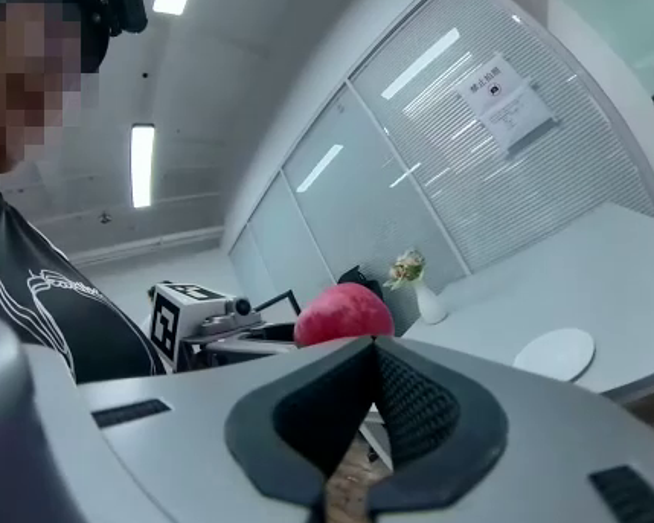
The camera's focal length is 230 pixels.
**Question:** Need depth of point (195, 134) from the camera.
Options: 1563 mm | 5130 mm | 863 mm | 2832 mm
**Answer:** 2832 mm

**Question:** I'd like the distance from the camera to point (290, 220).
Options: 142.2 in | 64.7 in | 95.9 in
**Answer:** 95.9 in

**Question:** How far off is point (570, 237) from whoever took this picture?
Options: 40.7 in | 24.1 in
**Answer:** 24.1 in

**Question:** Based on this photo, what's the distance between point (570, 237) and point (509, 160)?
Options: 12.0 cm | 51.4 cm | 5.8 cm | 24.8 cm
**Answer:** 51.4 cm

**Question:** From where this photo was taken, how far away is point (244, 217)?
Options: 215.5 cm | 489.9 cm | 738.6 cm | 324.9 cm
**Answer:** 324.9 cm

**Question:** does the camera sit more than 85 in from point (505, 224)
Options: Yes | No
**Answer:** No

